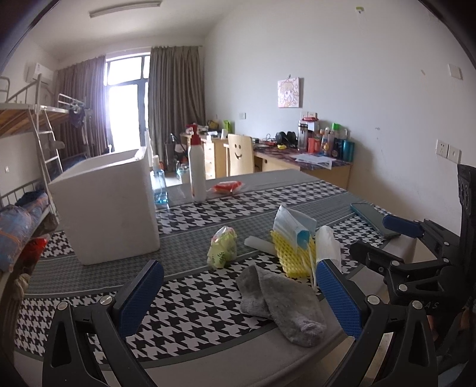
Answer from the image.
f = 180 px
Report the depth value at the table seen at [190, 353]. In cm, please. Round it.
About 14 cm.
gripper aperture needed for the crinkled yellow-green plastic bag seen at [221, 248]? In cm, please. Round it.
About 4 cm.
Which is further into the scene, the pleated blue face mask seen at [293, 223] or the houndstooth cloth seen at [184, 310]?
The pleated blue face mask.
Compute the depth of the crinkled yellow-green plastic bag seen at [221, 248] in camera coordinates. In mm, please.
About 251 mm.
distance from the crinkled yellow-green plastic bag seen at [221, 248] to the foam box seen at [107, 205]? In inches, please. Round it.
About 7 in.
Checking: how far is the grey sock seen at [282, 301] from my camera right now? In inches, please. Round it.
About 8 in.
